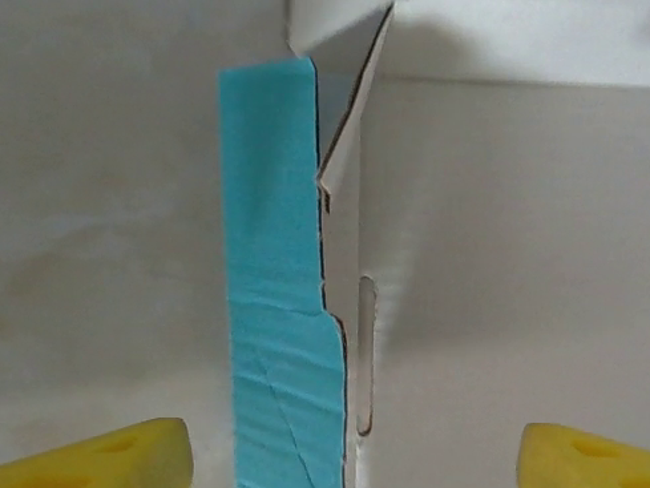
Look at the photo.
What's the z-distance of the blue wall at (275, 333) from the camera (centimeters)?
I'd estimate 10.0 cm.
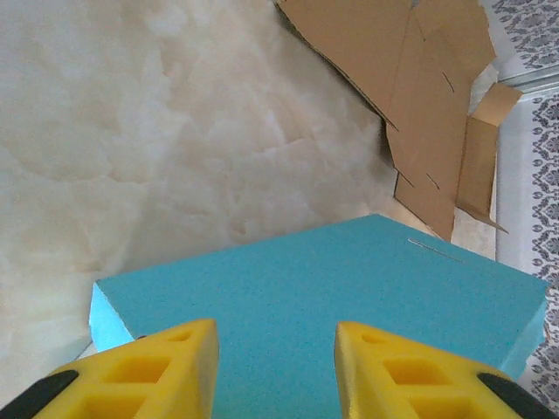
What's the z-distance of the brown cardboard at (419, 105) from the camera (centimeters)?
I'd estimate 38.5 cm.
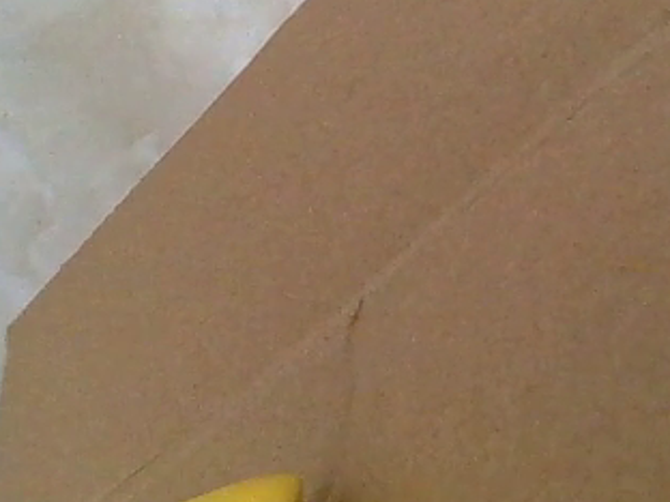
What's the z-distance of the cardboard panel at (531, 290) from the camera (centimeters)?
I'd estimate 7.9 cm.
